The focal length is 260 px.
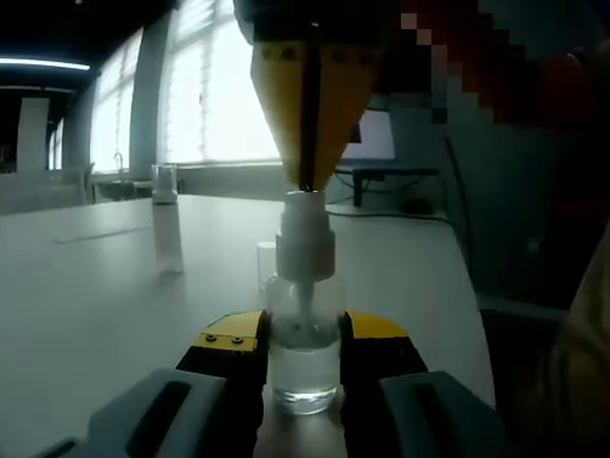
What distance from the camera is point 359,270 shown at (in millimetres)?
295

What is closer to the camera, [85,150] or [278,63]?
[278,63]

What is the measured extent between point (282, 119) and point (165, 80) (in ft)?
8.42

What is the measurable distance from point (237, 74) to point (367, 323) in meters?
1.87

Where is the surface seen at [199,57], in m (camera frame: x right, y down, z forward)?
(-0.862, -1.397, 1.660)

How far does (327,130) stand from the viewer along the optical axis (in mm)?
92

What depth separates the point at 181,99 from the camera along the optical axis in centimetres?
182.1

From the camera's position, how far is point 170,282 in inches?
9.64

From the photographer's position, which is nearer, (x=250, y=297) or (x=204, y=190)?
(x=250, y=297)

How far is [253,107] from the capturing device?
1.51 metres

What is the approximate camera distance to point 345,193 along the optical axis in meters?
1.25

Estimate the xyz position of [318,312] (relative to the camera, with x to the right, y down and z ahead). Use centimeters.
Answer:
(0.5, 3.1, 9.2)

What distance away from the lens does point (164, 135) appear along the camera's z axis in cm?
197.9

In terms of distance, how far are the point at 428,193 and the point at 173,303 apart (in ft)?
3.65

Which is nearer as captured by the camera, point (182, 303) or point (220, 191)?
point (182, 303)

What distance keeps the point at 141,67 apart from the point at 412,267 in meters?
3.20

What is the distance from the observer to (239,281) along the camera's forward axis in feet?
0.86

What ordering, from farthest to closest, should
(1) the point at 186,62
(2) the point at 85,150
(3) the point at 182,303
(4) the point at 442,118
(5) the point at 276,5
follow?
(2) the point at 85,150, (1) the point at 186,62, (4) the point at 442,118, (3) the point at 182,303, (5) the point at 276,5

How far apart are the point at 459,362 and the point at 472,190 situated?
1092mm

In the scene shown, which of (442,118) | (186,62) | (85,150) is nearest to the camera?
(442,118)

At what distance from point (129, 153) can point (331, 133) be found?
3.02 m

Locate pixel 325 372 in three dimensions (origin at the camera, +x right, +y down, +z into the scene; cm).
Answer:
(0.9, 6.2, 10.0)

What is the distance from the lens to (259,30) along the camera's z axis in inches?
3.10
